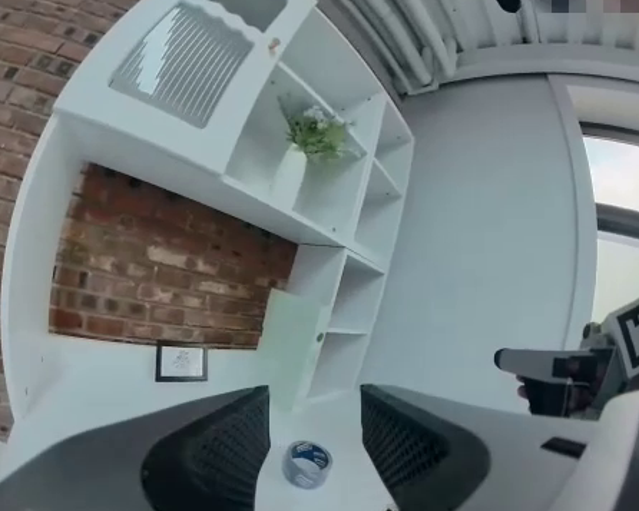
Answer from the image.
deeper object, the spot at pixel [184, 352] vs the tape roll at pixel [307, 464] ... spot at pixel [184, 352]
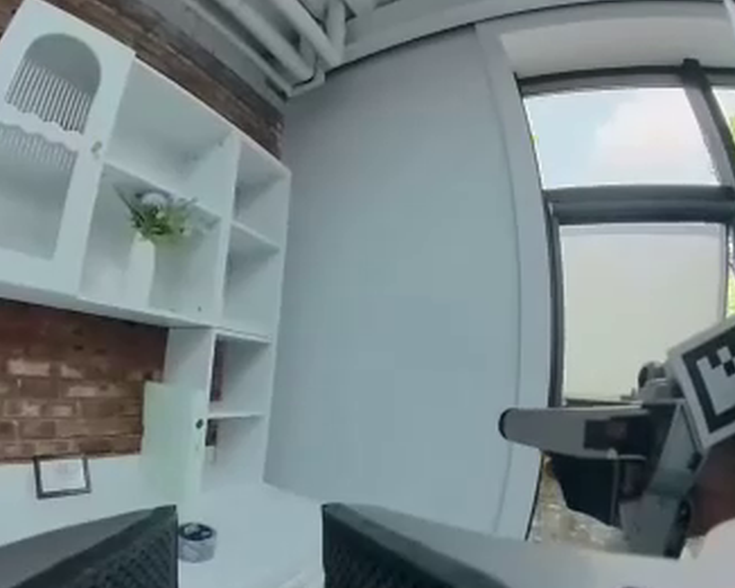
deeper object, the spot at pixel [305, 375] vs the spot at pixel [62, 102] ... spot at pixel [305, 375]
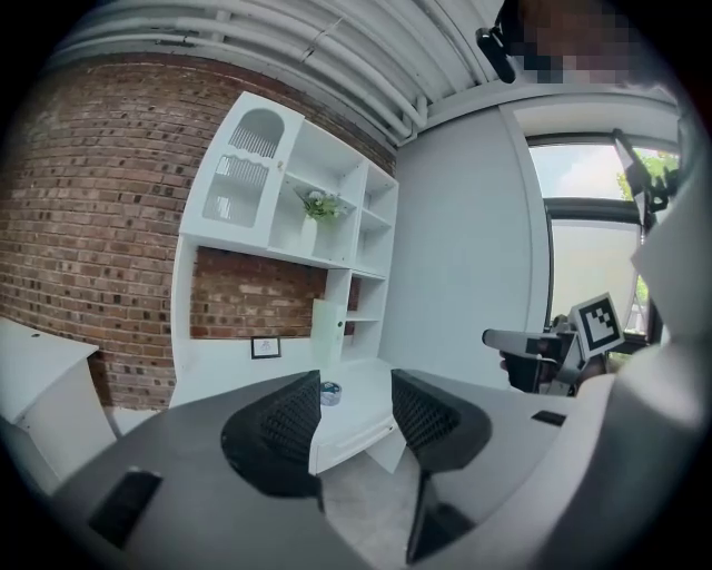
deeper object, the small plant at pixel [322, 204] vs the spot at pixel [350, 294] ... spot at pixel [350, 294]
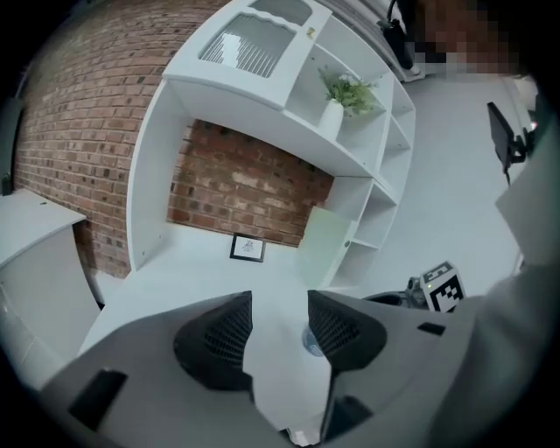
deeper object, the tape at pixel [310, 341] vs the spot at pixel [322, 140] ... spot at pixel [322, 140]
